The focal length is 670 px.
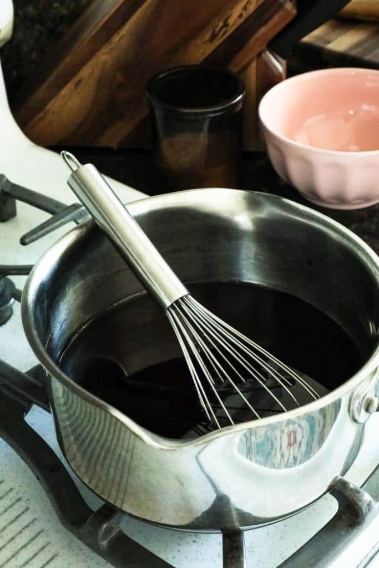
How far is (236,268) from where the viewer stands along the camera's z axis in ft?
1.44

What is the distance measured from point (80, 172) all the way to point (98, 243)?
0.17 feet

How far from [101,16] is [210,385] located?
1.24 ft

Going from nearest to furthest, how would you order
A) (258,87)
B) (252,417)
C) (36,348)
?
(36,348) → (252,417) → (258,87)

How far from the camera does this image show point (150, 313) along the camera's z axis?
0.44 metres

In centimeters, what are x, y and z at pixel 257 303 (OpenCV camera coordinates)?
(4, 1, 43)

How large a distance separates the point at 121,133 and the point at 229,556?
455 mm

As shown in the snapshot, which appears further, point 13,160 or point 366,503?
point 13,160

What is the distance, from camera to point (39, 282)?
35 cm

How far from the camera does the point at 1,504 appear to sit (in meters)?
0.36

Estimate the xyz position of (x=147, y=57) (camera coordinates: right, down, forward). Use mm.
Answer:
(-38, -204, 608)

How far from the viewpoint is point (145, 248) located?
349mm

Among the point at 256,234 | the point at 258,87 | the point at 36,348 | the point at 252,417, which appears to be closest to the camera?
the point at 36,348

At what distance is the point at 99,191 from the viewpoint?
36 cm

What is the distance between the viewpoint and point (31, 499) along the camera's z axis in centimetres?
36

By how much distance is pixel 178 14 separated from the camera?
0.58 meters

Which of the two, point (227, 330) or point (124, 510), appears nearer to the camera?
point (124, 510)

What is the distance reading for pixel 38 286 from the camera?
0.35 meters

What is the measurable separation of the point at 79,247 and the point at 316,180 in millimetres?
225

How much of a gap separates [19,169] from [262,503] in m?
0.43

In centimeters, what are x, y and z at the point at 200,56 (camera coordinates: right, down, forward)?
(1, -20, 60)

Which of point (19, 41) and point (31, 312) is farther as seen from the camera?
point (19, 41)

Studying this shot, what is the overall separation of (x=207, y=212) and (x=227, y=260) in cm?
4
